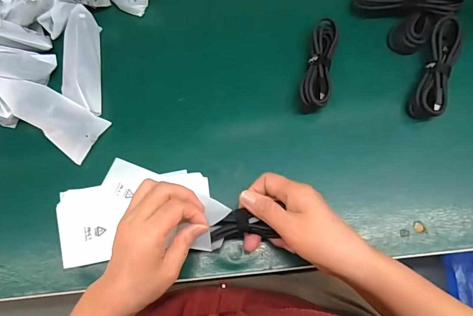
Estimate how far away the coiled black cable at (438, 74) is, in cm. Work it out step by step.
Endpoints: (454, 17), (419, 120)
True size ≈ 12.3 cm
Size in pixels = √((454 − 419)² + (120 − 17)²) = 109 px
Focal length ≈ 340 px
Depth = focal length × true size / size in pixels = 340 × 12.3 / 109 = 38.4 cm
